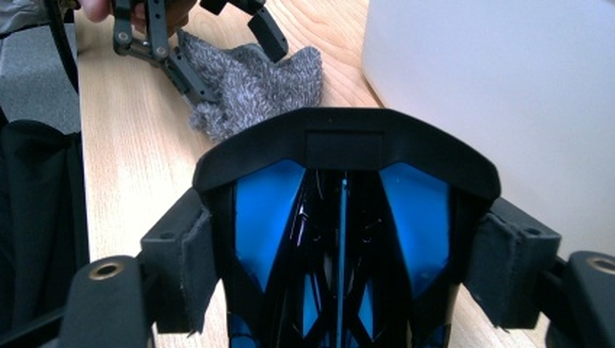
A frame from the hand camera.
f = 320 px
Is pixel (490,31) less than 9.6 cm out from the lens? Write 1 for yes and 0 for no.
0
Pixel (393,306) — depth in centimeters?
It's about 8.0 cm away.
In this picture, how far from the camera is pixel (451,255) in centimeters?
Maybe 7.8 cm.
Between pixel (451,255) and pixel (393,306), what's the distance in centimeters?
Straight line: 1.9 cm.
What is the depth value of pixel (242,26) in centimeters?
Roughly 35.0 cm from the viewpoint.
How big is the depth gap between pixel (240,123) and pixel (242,309) in centimeters?
Pixel (240,123) is 15.1 cm farther back.
How far back from the lens is pixel (570,225) in centimeters?
About 14.1 cm from the camera.
